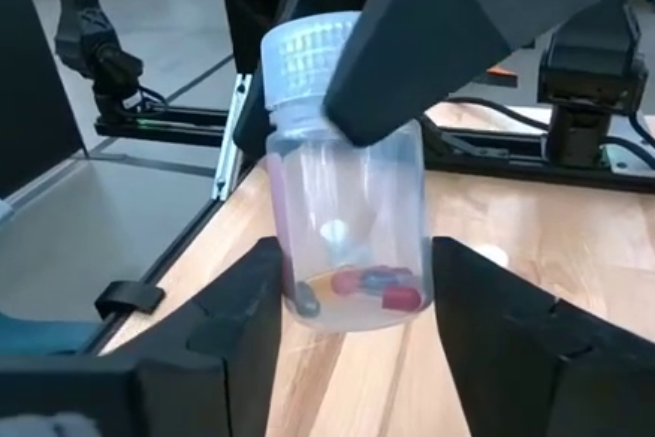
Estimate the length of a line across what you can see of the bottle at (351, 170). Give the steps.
Real span ≈ 3.0 cm
Edges: (269, 179), (421, 164)
Span in the image = sqrt((421 - 269)^2 + (179 - 164)^2) = 153 px
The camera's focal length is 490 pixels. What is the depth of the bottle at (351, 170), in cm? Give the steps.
Depth = focal length * real span / span in the image = 490 * 3.0 / 153 = 9.6 cm
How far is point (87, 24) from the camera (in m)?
0.630
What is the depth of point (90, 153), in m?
2.473
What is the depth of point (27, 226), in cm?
196.4
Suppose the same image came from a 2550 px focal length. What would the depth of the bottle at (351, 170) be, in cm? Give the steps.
Depth = focal length * real span / span in the image = 2550 * 3.0 / 153 = 50.0 cm
